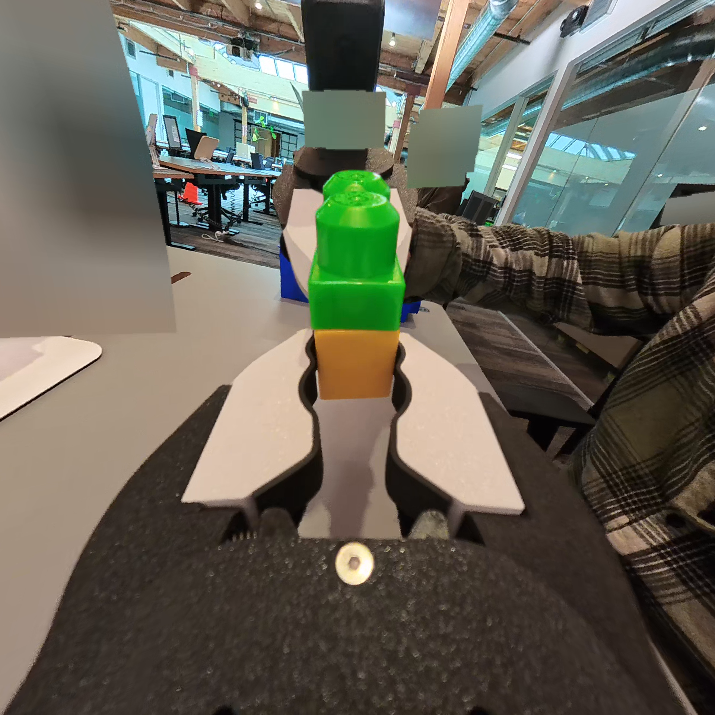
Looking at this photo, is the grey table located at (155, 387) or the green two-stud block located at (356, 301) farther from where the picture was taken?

The grey table

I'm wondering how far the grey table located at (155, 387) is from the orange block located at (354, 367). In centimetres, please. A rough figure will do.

30 cm

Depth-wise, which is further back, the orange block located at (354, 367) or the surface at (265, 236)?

The surface at (265, 236)

